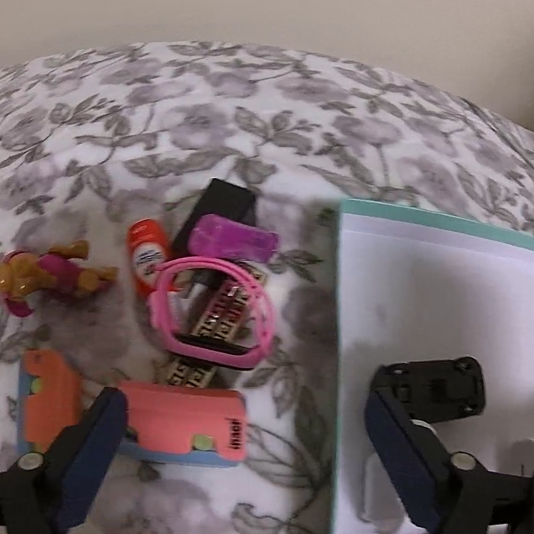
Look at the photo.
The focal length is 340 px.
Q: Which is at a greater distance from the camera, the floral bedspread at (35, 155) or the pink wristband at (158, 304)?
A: The floral bedspread
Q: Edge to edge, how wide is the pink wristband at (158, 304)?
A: 6.2 cm
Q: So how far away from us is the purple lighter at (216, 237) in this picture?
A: 14.4 cm
